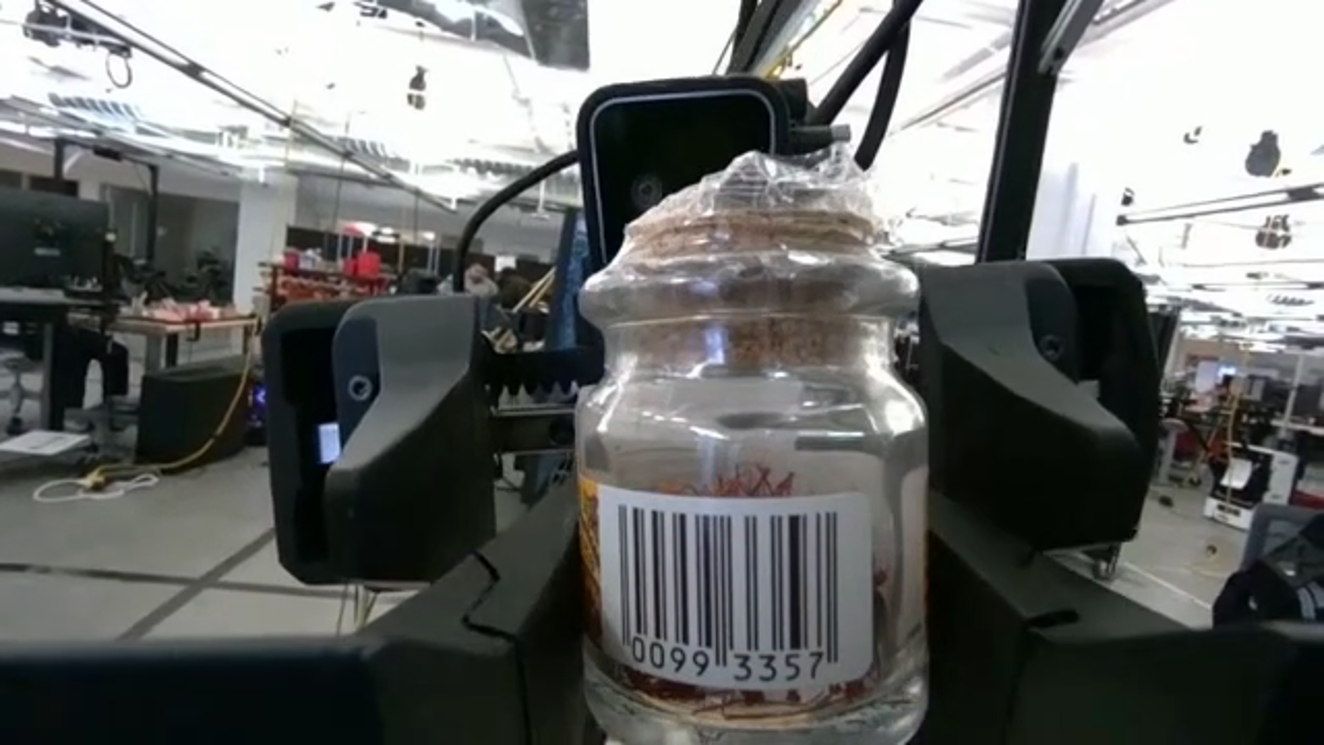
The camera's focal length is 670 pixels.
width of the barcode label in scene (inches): 0.8
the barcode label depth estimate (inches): 2.6
